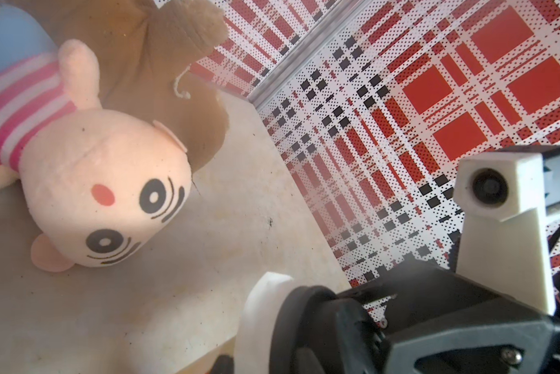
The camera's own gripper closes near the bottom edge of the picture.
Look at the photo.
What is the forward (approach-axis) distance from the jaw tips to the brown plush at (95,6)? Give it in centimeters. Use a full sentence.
In the gripper's forward direction, the gap from the tips to the brown plush at (95,6) measures 18.8 cm.

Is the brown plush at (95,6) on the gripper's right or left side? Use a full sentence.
Relative to the end effector, the brown plush at (95,6) falls on the left.

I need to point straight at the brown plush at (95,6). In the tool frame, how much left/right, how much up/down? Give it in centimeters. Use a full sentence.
The in-plane displacement from the gripper axis to the brown plush at (95,6) amounts to 12.6 cm left and 12.3 cm up.

